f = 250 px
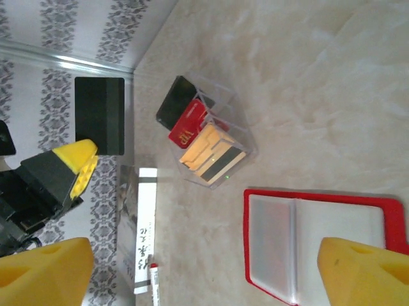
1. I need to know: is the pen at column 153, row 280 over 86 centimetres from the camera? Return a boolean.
false
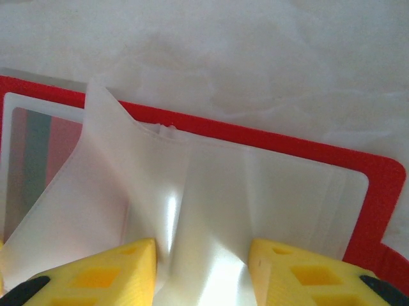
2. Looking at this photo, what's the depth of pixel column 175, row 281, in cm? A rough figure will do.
9 centimetres
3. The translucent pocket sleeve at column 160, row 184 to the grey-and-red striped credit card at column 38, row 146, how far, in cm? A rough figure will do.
5 centimetres
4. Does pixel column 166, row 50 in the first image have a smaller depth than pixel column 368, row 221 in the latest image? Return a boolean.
false
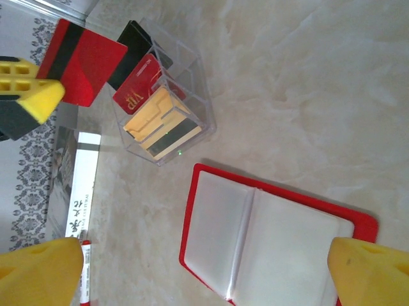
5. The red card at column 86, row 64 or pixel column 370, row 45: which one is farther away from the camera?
the red card at column 86, row 64
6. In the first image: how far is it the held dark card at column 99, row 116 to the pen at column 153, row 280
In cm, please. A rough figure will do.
39 centimetres
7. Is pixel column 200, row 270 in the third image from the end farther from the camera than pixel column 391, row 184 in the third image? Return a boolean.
true
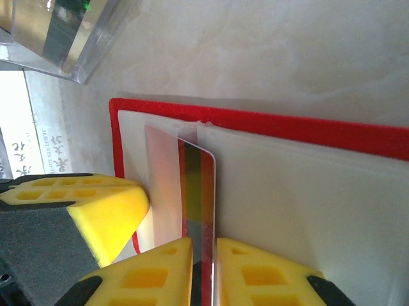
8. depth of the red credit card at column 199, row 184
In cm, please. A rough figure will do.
10 centimetres
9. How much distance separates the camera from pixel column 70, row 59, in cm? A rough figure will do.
16 centimetres
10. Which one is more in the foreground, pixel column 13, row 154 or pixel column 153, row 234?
pixel column 153, row 234
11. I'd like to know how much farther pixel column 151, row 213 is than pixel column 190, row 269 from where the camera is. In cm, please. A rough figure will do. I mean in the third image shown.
8 centimetres
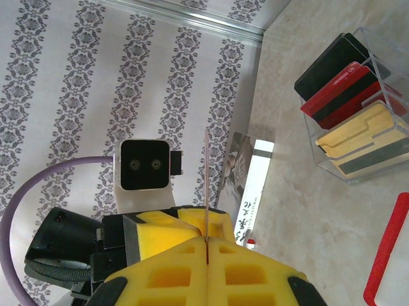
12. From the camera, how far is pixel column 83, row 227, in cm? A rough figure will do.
24 centimetres
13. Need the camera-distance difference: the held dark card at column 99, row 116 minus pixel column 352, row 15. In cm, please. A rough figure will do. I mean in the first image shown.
7 centimetres
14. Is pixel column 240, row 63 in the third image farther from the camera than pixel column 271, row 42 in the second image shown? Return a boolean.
true
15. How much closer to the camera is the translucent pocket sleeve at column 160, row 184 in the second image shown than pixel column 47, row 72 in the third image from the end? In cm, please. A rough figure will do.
12 centimetres
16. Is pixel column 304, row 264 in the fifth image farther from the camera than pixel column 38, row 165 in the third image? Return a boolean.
false
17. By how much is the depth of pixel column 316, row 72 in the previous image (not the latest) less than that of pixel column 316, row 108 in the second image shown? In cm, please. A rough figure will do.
2 centimetres
